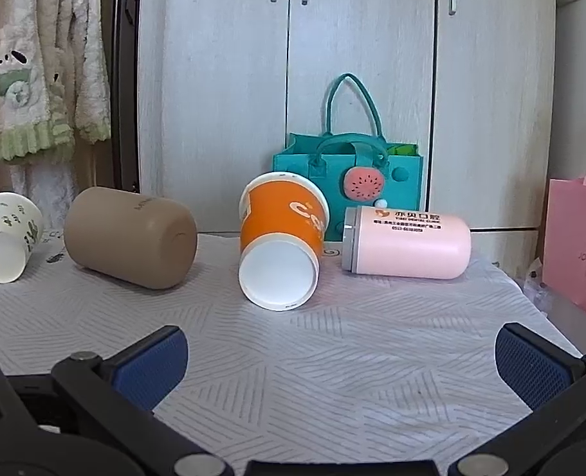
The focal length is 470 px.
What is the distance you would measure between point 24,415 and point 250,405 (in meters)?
0.189

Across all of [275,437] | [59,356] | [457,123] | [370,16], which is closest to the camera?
[275,437]

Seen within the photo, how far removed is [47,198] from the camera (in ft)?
3.431

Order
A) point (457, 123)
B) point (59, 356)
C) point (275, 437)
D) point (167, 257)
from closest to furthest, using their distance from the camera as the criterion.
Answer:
point (275, 437) → point (59, 356) → point (167, 257) → point (457, 123)

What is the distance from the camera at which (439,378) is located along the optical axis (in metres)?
0.267

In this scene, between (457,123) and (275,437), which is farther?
(457,123)

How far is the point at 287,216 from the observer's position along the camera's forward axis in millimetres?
375

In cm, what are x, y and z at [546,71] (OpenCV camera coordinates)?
(64.1, -42.6, 104.7)

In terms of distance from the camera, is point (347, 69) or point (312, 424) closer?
point (312, 424)

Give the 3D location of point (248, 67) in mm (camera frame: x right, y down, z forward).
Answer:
(-103, -377, 1017)

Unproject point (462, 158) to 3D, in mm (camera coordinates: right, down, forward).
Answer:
(411, -192, 1102)

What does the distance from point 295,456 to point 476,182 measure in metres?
1.051

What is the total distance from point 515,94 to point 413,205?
450mm

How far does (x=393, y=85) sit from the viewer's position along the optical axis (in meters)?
1.042

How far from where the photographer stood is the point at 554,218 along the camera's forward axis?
944mm

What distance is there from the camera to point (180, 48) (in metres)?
0.994

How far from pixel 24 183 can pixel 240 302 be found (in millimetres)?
901

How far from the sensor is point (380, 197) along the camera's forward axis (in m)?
0.910

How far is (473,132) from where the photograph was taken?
1.084m

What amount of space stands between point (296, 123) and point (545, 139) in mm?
646

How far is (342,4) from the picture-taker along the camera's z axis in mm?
983

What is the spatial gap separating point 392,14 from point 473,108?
300mm

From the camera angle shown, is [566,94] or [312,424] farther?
[566,94]
